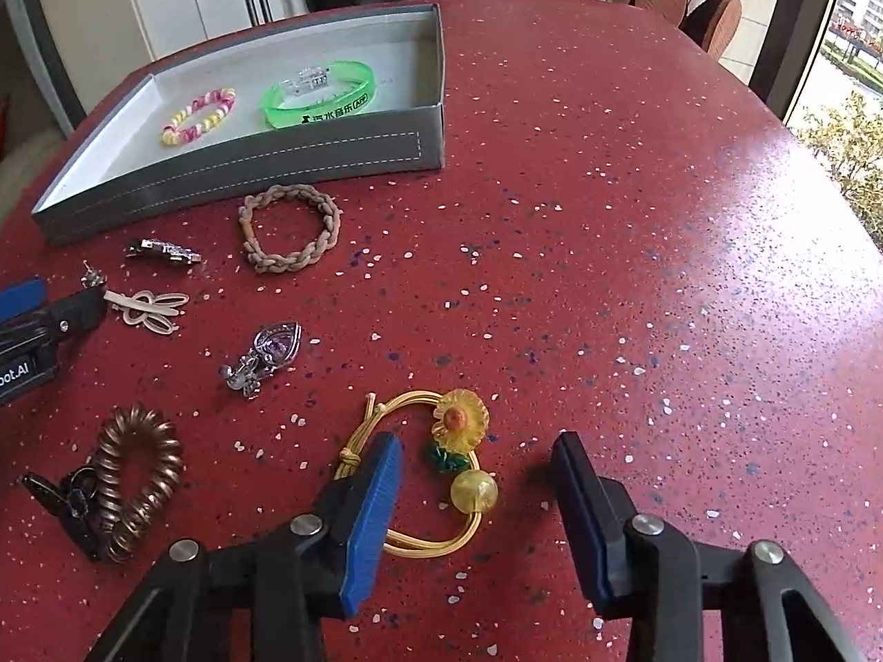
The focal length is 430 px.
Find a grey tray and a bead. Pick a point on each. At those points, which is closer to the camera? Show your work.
Grey tray: pixel (192, 170), depth ≈ 17.1 cm
Bead: pixel (472, 488), depth ≈ 11.2 cm
Comparison: 11.2 < 17.1
Answer: bead
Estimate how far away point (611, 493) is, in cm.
8.9
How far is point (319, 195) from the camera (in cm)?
18.1
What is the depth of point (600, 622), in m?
0.100
